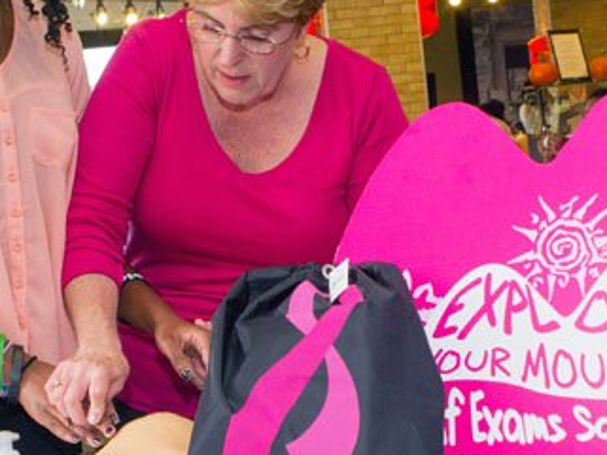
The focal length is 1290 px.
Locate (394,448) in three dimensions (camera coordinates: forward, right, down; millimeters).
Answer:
(1103, 77, 188)

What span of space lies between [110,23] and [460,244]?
18944 mm

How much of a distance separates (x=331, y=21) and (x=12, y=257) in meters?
8.30

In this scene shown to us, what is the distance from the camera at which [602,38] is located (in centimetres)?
1680

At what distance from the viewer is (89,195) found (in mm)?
1689

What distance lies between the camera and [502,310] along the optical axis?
1.31 meters

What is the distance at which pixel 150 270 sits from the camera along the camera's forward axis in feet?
5.94

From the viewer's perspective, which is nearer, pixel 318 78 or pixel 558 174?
pixel 558 174

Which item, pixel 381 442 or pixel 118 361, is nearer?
pixel 381 442

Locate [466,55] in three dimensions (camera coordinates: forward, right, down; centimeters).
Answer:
(2076, 263, -278)

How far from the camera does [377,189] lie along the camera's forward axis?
4.51 ft

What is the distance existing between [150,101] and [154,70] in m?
0.04

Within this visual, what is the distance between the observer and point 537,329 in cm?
130

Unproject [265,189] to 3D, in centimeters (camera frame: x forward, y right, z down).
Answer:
(176, -5, -5)

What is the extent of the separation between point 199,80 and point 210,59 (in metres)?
0.12

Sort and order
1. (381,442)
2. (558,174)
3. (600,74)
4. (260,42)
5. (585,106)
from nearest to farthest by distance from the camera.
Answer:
(381,442) < (558,174) < (260,42) < (585,106) < (600,74)

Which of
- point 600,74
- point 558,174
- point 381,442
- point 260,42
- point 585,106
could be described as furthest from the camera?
point 600,74

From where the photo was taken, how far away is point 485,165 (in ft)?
4.43

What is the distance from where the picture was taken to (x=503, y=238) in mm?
1323

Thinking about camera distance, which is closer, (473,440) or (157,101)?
(473,440)

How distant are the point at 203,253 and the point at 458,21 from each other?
19454mm

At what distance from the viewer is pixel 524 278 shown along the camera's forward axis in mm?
1311

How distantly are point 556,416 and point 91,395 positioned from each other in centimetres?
49
